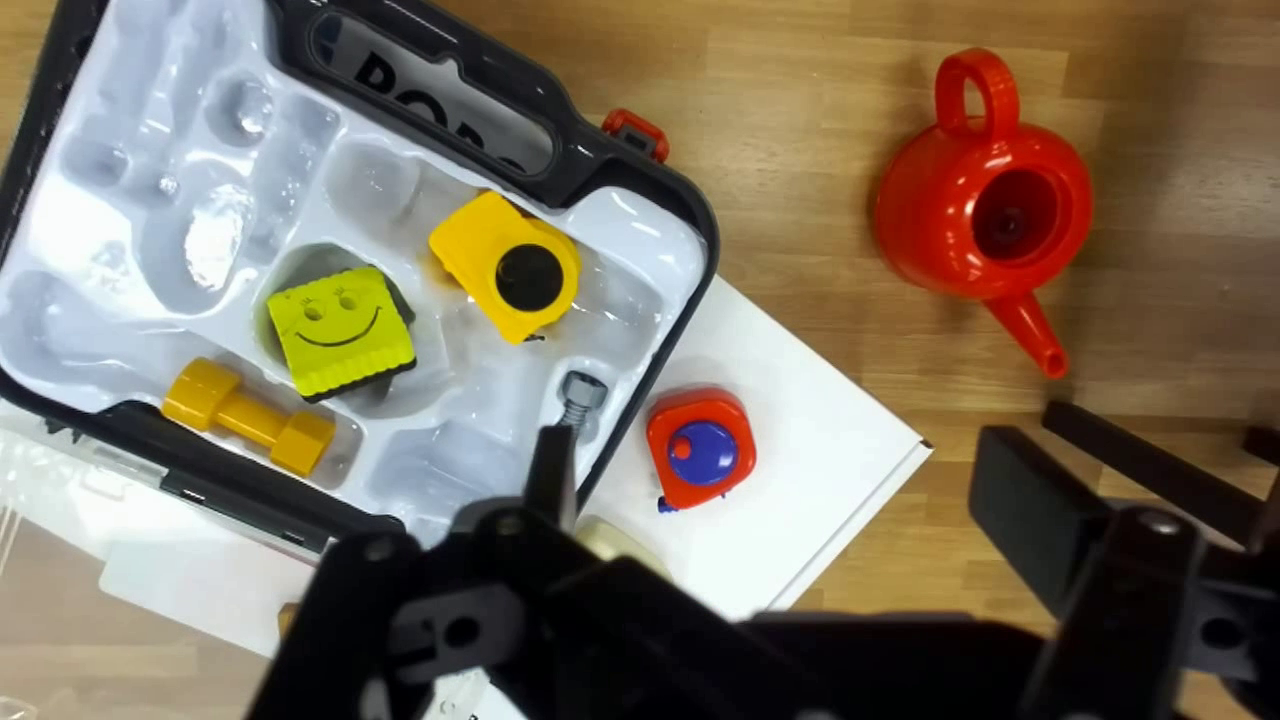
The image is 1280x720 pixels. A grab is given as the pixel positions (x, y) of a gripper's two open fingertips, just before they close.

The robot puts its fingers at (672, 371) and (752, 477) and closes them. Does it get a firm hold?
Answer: Yes

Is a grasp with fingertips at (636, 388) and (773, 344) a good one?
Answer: No

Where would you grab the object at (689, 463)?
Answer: [[634, 464], [765, 418]]

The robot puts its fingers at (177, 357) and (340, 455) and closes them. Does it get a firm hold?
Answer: Yes

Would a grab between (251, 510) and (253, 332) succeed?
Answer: No

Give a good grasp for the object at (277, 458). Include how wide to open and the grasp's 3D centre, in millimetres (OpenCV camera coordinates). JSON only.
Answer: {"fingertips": [[157, 387], [344, 460]], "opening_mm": 85, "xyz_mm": [-173, 27, 328]}

